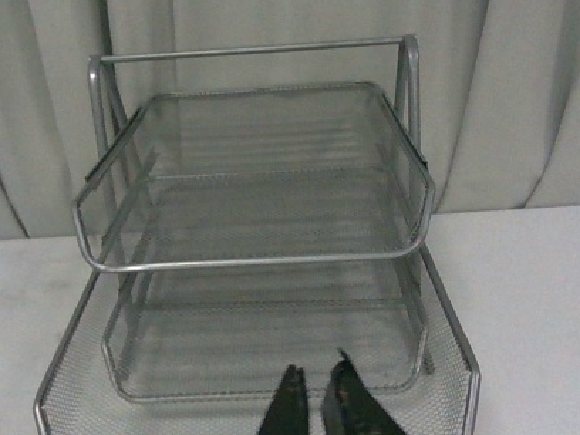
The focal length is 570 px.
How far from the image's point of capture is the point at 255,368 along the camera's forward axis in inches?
20.16

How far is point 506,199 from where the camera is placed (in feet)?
2.433

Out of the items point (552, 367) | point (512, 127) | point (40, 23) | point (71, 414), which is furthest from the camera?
point (512, 127)

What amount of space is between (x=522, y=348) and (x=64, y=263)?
0.520m

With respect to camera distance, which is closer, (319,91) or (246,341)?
(246,341)

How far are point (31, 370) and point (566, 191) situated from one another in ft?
2.151

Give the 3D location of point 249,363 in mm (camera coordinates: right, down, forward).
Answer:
(-38, 136, 520)

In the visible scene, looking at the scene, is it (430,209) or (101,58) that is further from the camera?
(101,58)

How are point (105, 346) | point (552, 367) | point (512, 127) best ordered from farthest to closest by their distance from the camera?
point (512, 127) > point (552, 367) > point (105, 346)

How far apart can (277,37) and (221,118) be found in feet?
0.371

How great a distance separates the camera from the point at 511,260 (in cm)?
64.8

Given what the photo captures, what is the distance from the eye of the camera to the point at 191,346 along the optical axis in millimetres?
541

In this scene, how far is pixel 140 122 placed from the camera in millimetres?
582

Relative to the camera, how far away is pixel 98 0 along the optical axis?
0.595 m

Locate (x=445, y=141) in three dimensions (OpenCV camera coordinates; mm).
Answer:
(183, -89, 693)

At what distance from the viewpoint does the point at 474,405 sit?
31.9 centimetres

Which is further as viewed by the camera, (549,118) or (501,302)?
(549,118)

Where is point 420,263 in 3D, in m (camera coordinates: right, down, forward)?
(0.098, 0.036, 0.437)

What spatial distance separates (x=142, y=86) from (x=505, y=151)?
434mm

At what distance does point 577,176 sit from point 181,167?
0.489 metres

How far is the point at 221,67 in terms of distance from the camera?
0.638 meters

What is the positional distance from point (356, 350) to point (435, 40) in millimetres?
338

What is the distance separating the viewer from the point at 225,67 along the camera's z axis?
639 mm
